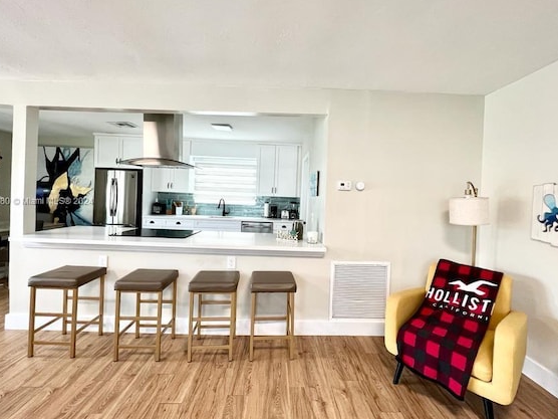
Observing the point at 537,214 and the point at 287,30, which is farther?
the point at 537,214

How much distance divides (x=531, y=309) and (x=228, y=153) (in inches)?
181

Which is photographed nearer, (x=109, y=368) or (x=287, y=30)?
(x=287, y=30)

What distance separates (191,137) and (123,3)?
3.83 metres

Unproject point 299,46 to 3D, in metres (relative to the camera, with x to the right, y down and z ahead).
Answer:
(0.14, -1.08, 2.03)

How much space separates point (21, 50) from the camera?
2236mm

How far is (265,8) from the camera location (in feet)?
5.33

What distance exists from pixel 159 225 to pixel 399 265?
12.8 ft

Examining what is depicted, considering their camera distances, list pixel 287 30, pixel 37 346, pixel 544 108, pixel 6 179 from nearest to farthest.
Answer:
pixel 287 30
pixel 544 108
pixel 37 346
pixel 6 179

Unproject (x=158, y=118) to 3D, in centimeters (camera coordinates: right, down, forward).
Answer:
(-129, -98, 333)

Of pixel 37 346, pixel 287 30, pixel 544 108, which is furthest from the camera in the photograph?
pixel 37 346

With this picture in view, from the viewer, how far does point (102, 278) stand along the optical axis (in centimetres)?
285

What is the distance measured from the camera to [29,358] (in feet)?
8.19

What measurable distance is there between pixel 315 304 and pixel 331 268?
38 cm

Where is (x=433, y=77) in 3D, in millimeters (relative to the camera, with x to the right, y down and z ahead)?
(1261, -1077, 2492)

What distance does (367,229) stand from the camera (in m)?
2.93

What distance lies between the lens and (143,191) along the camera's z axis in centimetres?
528

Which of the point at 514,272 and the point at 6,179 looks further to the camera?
the point at 6,179

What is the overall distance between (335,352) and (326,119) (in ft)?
6.92

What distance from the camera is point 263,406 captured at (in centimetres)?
198

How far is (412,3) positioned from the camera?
5.02ft

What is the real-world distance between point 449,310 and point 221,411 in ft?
5.56

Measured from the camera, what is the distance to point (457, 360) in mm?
1880
